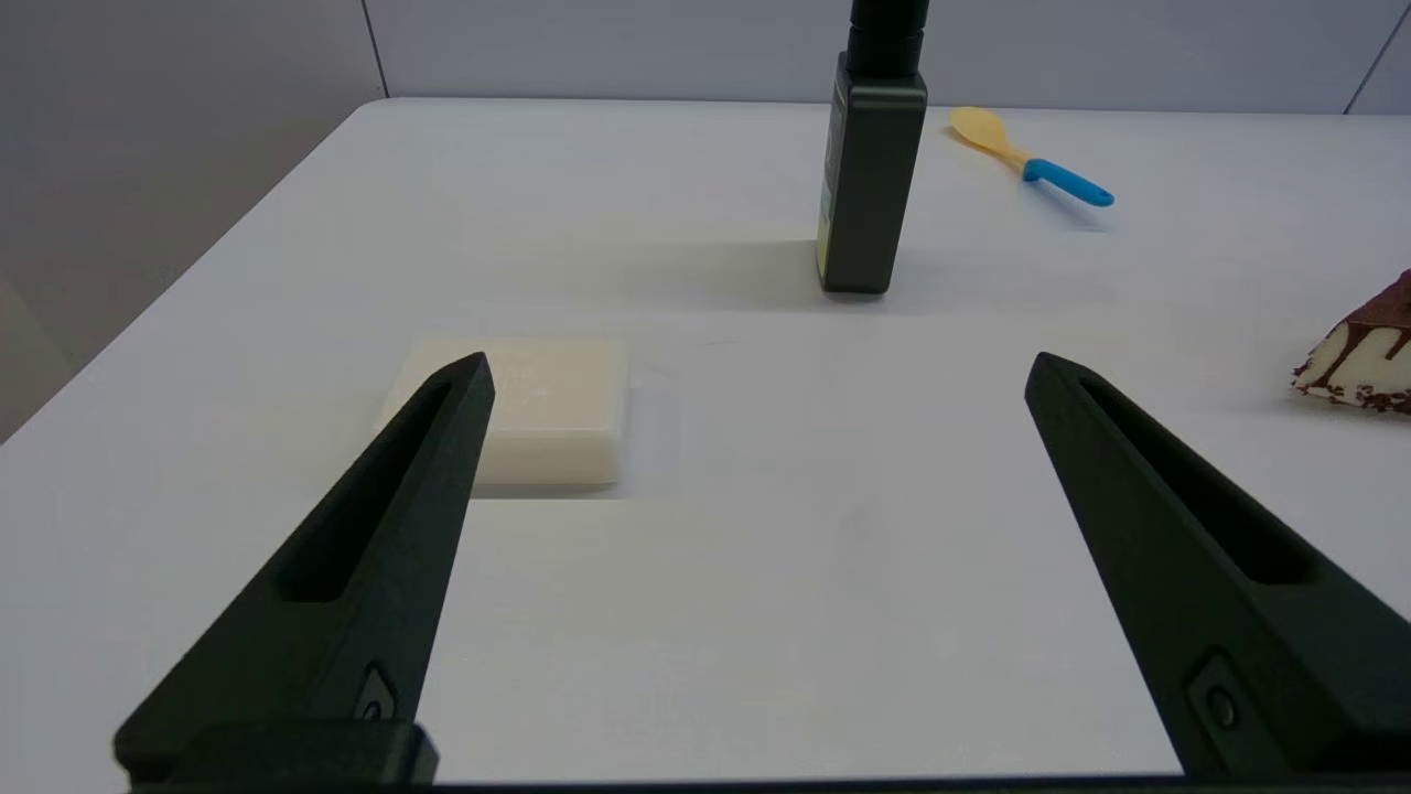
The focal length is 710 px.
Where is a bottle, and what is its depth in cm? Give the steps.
Position in the image: (879, 89)
Edges: (828, 140), (916, 150)
Apparent size = √((916 - 828)² + (150 - 140)²) = 89 px
Real size ≈ 3.9 cm
Distance = focal length × real size / apparent size = 710 × 3.9 / 89 = 31.1 cm
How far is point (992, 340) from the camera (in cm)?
33.5
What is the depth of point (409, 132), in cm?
52.7
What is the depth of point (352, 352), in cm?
32.0
